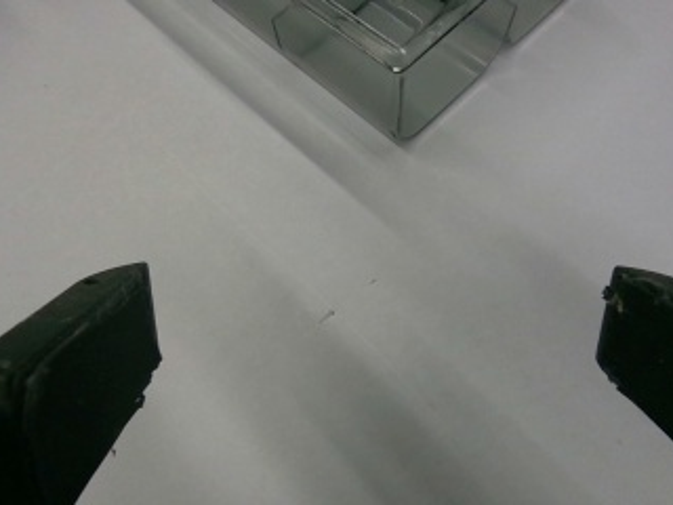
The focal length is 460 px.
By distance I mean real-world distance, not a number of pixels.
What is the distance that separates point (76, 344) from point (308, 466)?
9.3 cm

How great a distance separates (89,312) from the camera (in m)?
0.070

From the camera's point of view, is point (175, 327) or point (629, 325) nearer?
point (629, 325)

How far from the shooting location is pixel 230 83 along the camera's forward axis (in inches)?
7.44

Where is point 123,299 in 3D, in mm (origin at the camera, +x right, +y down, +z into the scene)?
(-36, 8, 77)

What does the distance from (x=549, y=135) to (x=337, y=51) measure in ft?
0.296

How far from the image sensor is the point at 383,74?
132 mm

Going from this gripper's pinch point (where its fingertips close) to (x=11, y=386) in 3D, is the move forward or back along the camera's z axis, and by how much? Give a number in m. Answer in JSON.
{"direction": "back", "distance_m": 0.058}

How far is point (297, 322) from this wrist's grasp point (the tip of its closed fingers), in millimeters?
48

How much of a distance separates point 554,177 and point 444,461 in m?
0.102

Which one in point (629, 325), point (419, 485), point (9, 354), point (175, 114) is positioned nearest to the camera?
point (9, 354)

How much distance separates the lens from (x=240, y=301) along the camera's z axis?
6.15 inches

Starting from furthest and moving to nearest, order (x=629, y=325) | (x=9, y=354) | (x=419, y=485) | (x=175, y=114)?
(x=175, y=114)
(x=419, y=485)
(x=629, y=325)
(x=9, y=354)

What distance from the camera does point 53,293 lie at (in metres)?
0.164

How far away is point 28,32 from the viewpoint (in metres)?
0.211

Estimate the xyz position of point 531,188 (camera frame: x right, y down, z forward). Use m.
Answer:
(0.068, -0.023, 0.160)

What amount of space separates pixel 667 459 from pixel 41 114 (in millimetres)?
257

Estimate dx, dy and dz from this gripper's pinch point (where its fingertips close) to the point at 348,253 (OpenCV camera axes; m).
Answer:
(-0.005, -0.006, 0.046)

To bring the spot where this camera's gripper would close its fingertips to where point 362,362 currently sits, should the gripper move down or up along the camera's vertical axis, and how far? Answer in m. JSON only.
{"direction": "down", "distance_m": 0.029}

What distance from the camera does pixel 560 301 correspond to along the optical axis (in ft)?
0.479

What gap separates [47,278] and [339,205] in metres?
0.110

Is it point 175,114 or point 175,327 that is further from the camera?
point 175,114

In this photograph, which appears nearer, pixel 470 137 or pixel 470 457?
pixel 470 457

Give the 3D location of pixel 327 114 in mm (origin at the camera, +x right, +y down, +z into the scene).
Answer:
(-4, -54, 179)

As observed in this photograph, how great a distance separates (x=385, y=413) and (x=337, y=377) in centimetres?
1.8

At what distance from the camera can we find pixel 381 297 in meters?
0.152

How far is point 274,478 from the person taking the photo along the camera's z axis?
136 millimetres
